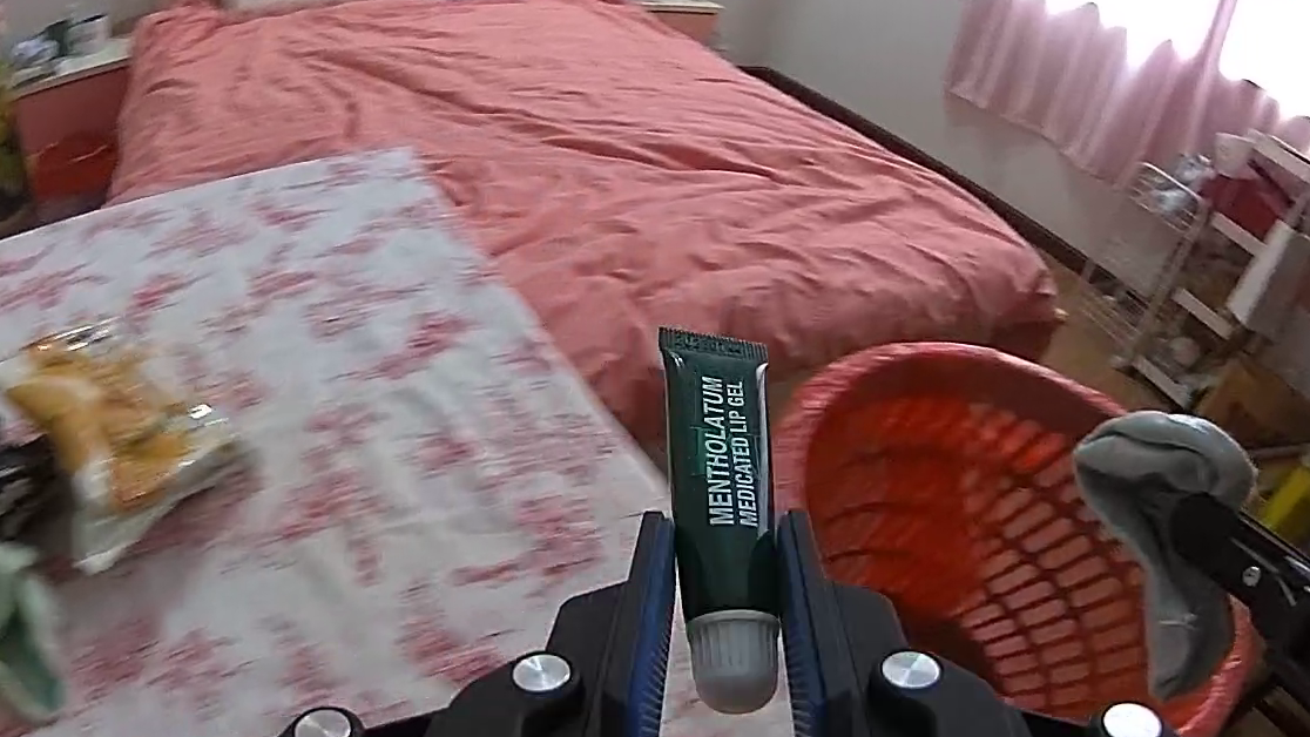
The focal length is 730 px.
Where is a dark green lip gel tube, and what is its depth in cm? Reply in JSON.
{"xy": [722, 466], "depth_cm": 12.3}
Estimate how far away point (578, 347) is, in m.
0.750
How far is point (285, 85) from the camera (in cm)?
120.9
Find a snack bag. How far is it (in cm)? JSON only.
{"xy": [123, 437], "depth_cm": 19.2}
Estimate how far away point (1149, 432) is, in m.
0.178
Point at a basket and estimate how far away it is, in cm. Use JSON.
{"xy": [922, 460], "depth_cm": 46.7}
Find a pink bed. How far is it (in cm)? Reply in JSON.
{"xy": [558, 155], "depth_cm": 113.6}
